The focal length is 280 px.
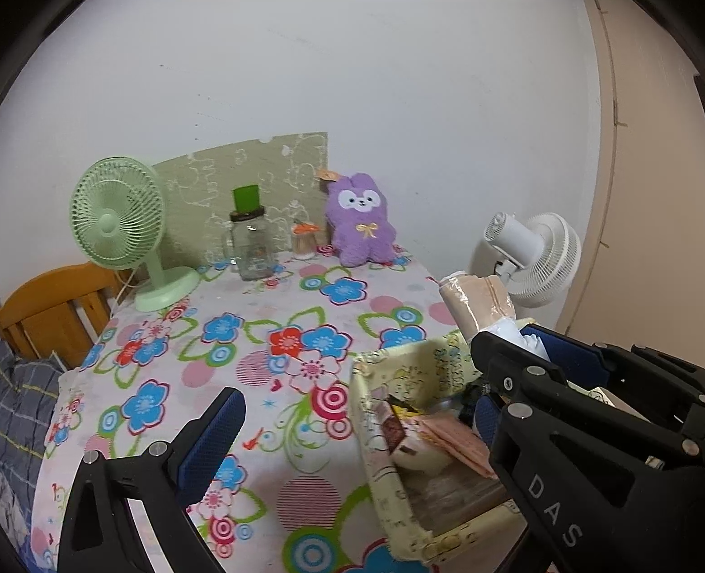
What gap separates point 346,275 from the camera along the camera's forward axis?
0.546 m

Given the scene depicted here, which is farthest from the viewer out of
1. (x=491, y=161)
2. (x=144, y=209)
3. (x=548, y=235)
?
(x=491, y=161)

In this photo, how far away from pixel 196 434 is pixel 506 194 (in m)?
0.922

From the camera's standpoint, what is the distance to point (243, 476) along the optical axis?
204 mm

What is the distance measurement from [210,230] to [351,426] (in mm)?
566

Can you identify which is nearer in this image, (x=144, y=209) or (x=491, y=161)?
(x=144, y=209)

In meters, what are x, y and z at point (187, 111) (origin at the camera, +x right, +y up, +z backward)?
(-0.372, 0.405, -0.455)

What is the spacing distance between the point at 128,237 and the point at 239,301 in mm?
245

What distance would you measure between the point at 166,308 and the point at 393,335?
44.6cm

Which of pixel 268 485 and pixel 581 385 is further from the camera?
pixel 268 485

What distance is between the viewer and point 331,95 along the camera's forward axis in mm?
526

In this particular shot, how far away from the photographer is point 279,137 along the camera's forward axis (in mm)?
551

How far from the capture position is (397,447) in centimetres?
16.5

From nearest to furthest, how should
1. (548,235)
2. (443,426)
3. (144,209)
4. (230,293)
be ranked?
1. (443,426)
2. (144,209)
3. (230,293)
4. (548,235)

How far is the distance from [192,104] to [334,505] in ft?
2.446

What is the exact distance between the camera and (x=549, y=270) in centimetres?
57.1

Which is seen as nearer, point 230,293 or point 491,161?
point 230,293

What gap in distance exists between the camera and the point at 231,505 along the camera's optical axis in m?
0.175

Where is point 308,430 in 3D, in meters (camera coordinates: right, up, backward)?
(-0.046, -0.146, -0.255)

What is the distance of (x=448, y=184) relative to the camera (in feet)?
2.280

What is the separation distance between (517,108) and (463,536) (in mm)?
957

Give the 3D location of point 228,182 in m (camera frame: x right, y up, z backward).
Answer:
(-0.286, 0.245, -0.569)

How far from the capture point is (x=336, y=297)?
1.559ft
